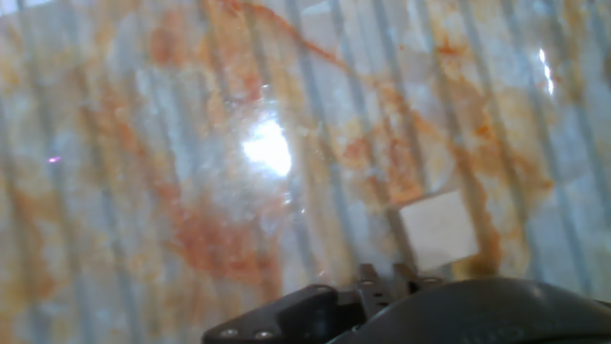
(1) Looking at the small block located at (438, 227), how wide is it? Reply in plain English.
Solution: About 5.8 centimeters across.
